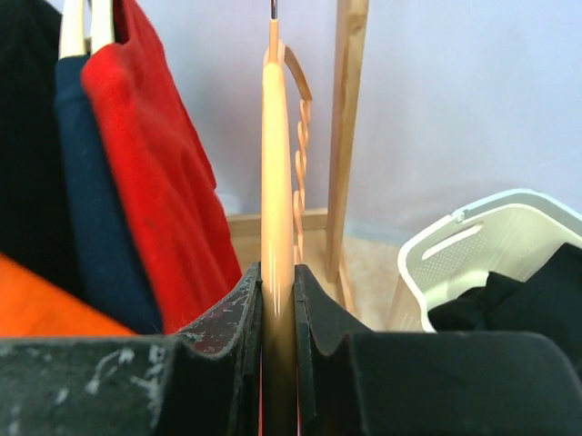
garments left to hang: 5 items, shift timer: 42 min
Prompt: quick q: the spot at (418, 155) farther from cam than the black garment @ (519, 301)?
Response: Yes

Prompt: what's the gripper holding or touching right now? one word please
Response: hanger

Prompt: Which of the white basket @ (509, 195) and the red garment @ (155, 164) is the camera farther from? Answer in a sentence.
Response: Between the white basket @ (509, 195) and the red garment @ (155, 164), the one lying at greater depth is the white basket.

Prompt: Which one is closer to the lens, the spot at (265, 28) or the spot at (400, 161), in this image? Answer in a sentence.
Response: From the camera's viewpoint, the closer of the spot at (265, 28) and the spot at (400, 161) is the spot at (265, 28).

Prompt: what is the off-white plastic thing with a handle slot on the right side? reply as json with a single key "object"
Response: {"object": "basket"}

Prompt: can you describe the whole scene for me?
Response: a dark gripper is in front of a wooden hanger seen edge-on, with a wooden rack frame behind it. black, navy, red and orange fabric items hang on the left. on the right there's a pale plastic basket with black cloth inside, against a light wall.

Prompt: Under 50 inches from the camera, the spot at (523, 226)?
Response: Yes

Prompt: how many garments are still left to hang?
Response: 5 items

